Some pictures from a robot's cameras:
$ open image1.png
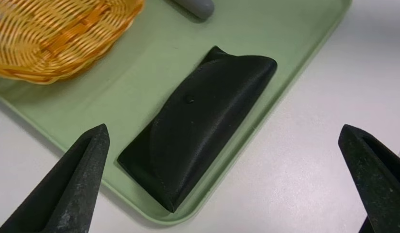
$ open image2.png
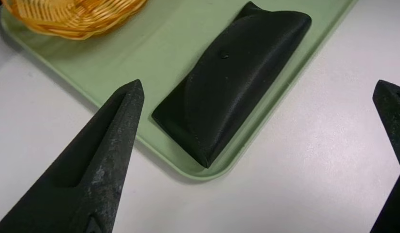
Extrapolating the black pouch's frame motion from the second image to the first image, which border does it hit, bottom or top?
Bottom
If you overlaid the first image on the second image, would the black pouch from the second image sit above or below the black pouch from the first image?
Above
